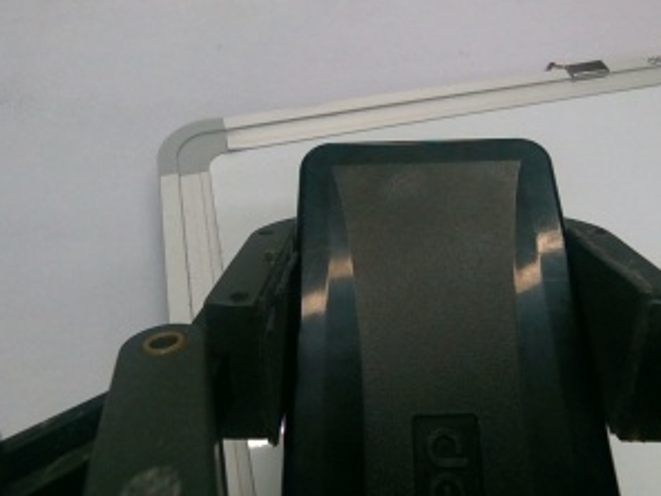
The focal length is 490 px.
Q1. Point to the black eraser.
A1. [423, 316]

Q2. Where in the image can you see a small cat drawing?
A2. This photo doesn't show any small cat drawing.

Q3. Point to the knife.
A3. I can't find the knife in this picture.

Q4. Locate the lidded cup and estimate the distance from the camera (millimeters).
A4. I don't see any lidded cup in this image.

